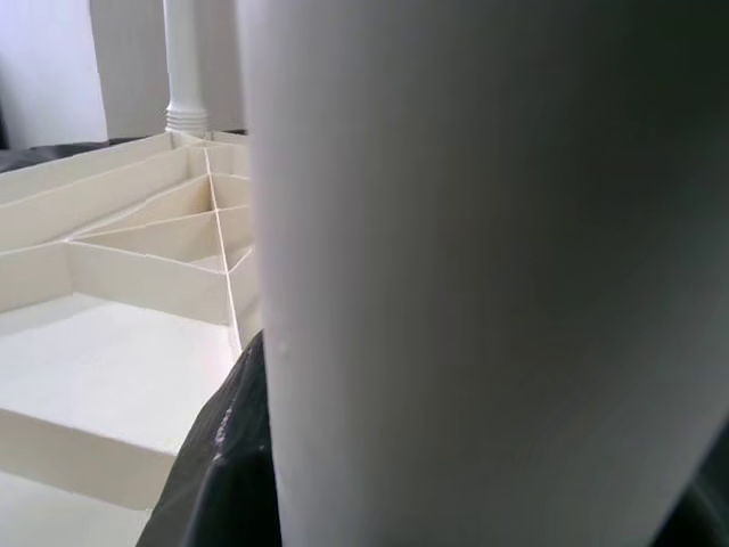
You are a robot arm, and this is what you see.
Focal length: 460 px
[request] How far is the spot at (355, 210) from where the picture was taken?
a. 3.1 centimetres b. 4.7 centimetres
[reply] b
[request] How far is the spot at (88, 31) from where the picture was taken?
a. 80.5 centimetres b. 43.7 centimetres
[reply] a
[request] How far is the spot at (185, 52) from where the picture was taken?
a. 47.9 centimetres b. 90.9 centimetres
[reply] a
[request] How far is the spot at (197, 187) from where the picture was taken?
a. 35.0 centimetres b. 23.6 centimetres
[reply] a
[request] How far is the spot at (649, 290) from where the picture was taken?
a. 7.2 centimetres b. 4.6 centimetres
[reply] b
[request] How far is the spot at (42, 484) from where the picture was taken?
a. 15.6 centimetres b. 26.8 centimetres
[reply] a
